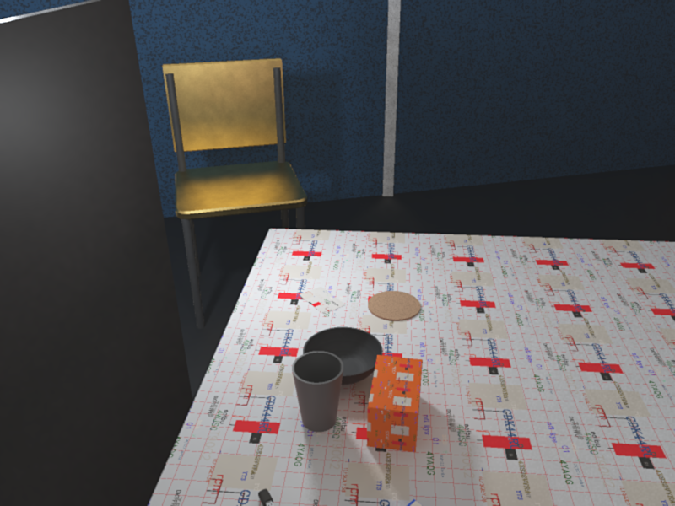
The camera's distance to the bowl at (348, 349) comes out to 102.6 centimeters.
Ranking the box at (394, 403) and the card at (321, 299) by depth, the farther comes out as the card.
Behind the plug at (266, 497), at a greater camera distance, sits the spot at (128, 292), by 56.0 centimeters.
